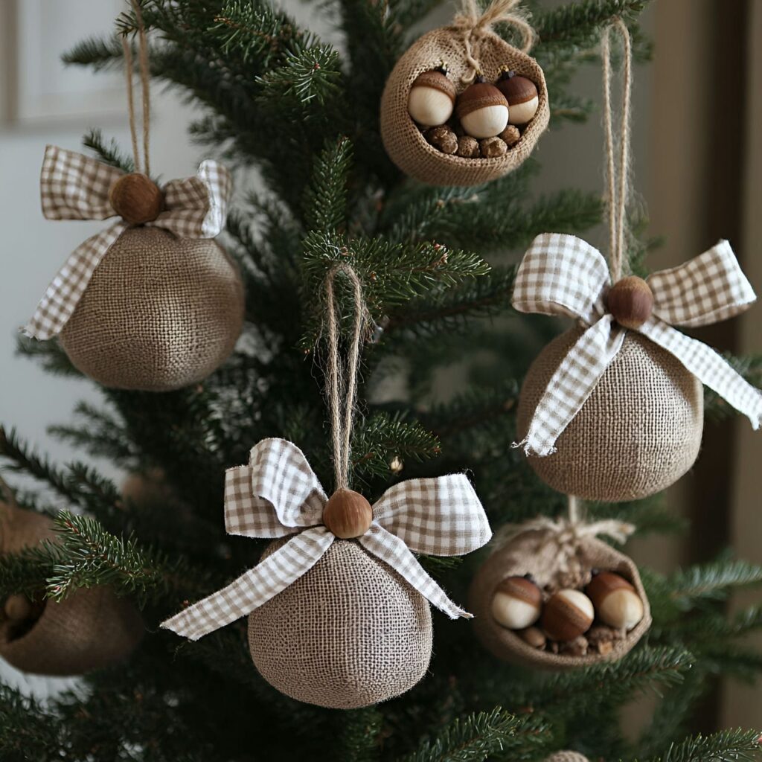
From the camera's viewpoint, the farther of the acorn at x=482, y=109 and the burlap ball ornament at x=551, y=574 is the burlap ball ornament.
Between the burlap ball ornament at x=551, y=574 and the round burlap bauble at x=343, y=632, the distance is 16.3 cm.
The distance between the lens and the round burlap bauble at x=343, y=632 is 54.9 cm.
Along the camera's viewing axis, the checkered plaid bow at x=298, y=516 is 57.4 cm out.
The distance between the lens and the burlap pouch ornament at x=338, y=564 is 55.8 cm.
Subtracting the depth of the spot at x=453, y=122 from that of the spot at x=494, y=460 gives 12.8 cm.
The photo places the hanging string at x=623, y=164 at a depth of 61.5 cm.
In camera coordinates, the spot at x=65, y=645 has a depth of 67.0 cm.
